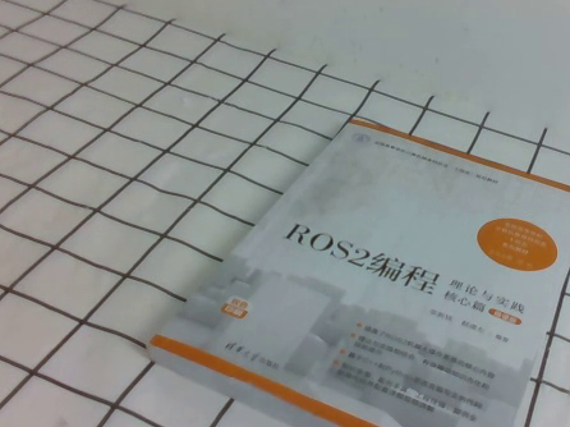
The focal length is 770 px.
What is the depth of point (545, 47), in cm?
60.3
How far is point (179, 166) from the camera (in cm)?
54.3
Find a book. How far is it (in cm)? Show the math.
Location: (396, 311)
Edges: (256, 224), (537, 353)
Size in pixels = sqrt((537 - 256)^2 + (353 - 224)^2) = 309 px
True size: about 18.8 cm
Distance = focal length * true size / size in pixels = 770 * 18.8 / 309 = 46.8 cm
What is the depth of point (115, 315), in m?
0.435
